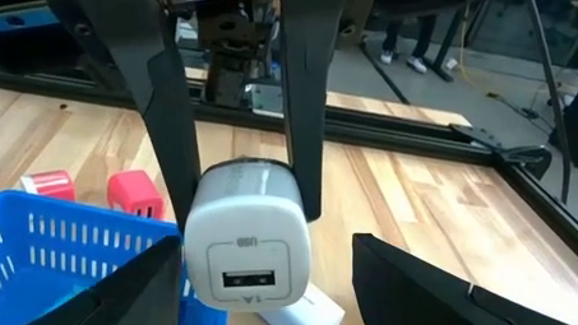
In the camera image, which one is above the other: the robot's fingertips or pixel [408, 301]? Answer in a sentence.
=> In the camera image, the robot's fingertips are above pixel [408, 301].
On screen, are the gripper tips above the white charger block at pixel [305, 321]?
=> Yes.
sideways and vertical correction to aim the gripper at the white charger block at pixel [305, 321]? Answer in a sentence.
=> For the TCP to aim directly at the white charger block at pixel [305, 321], the required in-plane correction is 32 mm right and 114 mm down.
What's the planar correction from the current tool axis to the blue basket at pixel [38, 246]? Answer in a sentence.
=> Aligning the claw with the blue basket at pixel [38, 246] in the gripper's frame takes 141 mm left and 77 mm down.
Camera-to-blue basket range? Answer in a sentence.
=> The photo places the blue basket at a depth of 271 mm.
